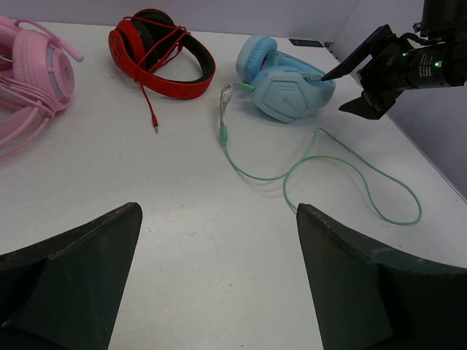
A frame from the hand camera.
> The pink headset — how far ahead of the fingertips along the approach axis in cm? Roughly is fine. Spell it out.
Twenty-four centimetres
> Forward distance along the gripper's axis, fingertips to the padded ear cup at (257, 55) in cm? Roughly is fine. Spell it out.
Forty-one centimetres
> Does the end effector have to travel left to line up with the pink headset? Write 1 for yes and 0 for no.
1
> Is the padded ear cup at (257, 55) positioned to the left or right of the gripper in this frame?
Right
